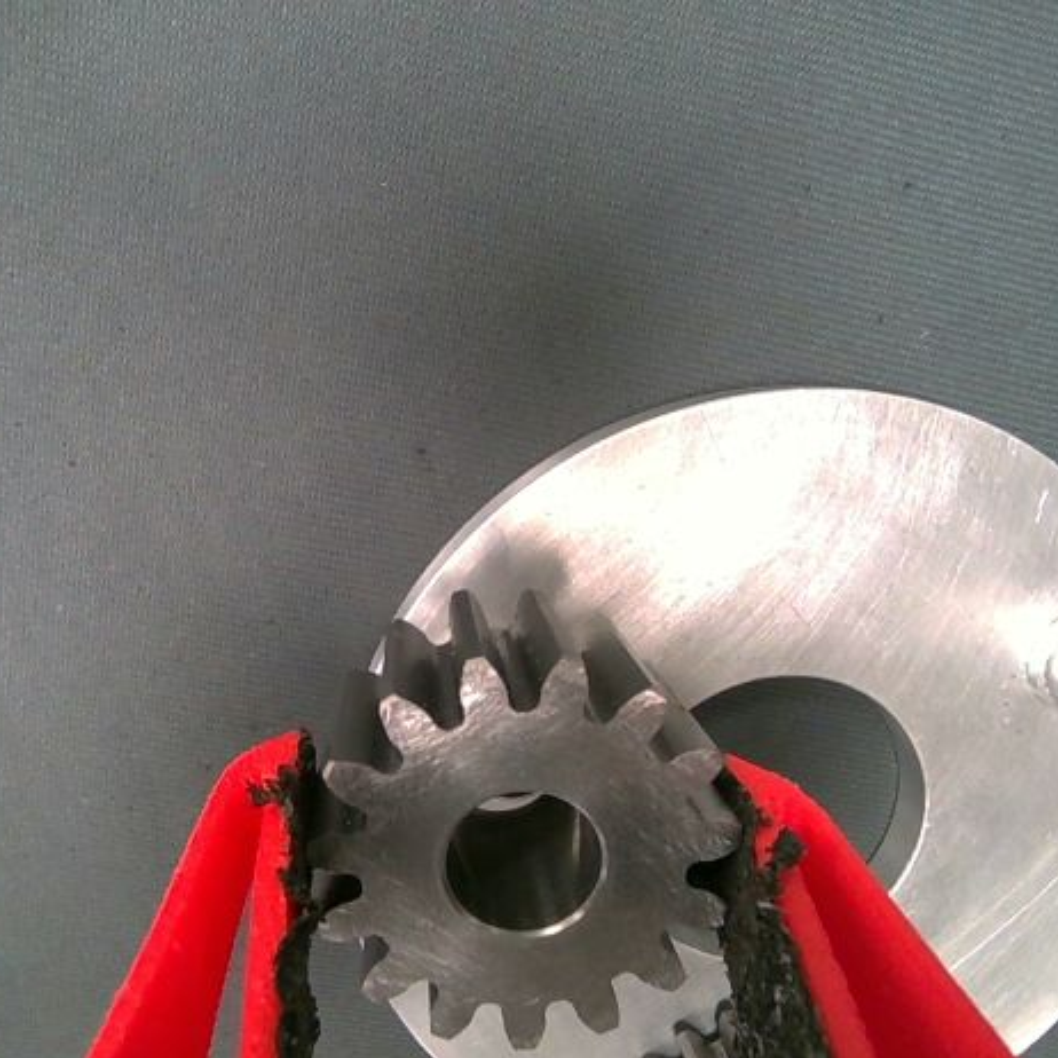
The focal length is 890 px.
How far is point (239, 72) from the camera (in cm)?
11.5
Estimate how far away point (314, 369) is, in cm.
12.5
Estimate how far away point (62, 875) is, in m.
0.14
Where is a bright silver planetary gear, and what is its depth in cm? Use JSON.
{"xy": [523, 779], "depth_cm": 8.2}
